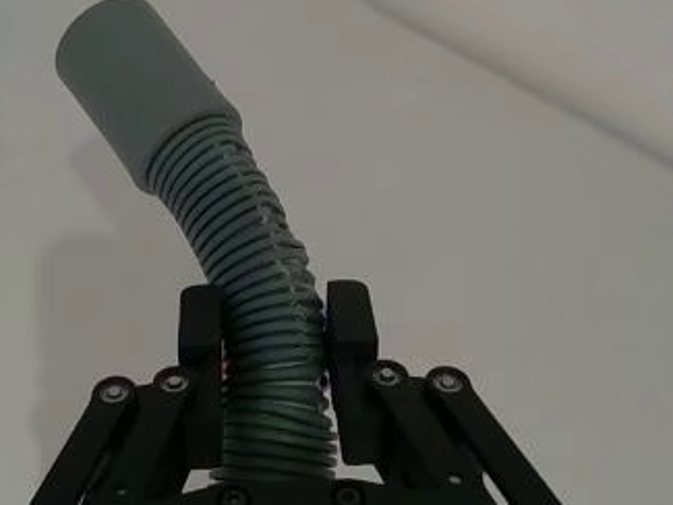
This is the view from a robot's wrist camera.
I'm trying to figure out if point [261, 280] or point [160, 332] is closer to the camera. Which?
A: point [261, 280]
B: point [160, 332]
A
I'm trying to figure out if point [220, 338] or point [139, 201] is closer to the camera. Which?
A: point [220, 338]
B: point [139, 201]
A
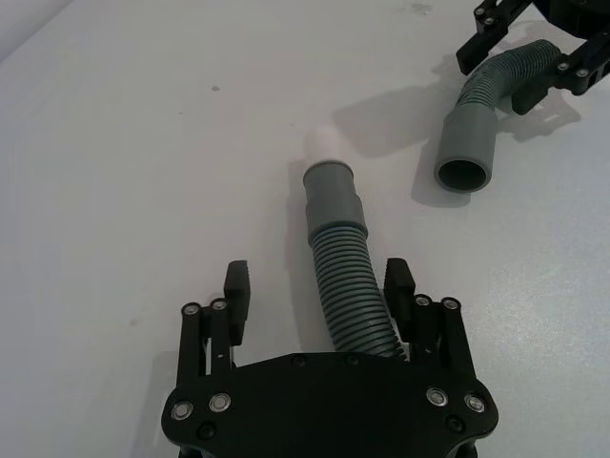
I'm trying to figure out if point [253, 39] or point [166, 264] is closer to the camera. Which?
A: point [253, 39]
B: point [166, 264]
B
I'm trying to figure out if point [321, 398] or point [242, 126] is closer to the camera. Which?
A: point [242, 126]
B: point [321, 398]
B
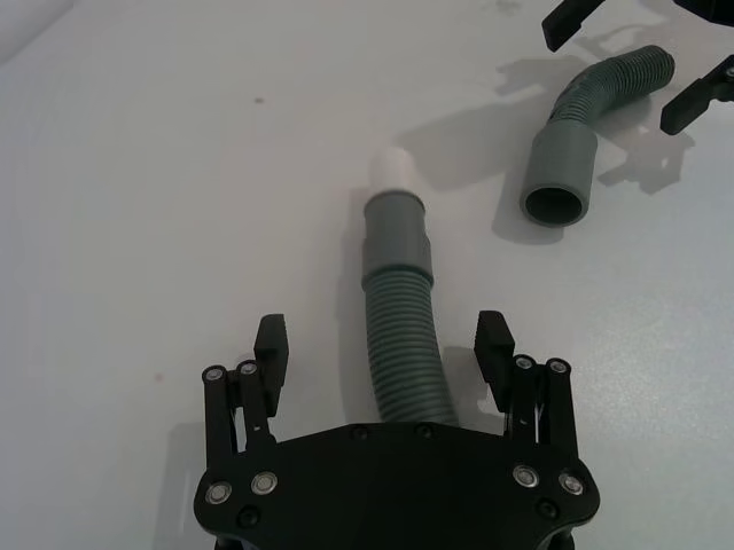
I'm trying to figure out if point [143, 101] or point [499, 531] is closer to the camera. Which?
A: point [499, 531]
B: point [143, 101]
A
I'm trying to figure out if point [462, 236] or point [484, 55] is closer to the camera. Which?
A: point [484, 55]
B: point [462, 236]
B
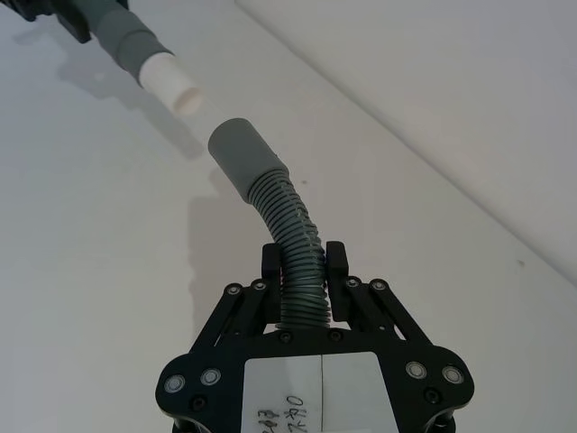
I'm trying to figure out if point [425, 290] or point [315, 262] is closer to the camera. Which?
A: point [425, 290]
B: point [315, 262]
B
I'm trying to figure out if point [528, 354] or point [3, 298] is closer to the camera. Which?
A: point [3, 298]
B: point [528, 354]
A
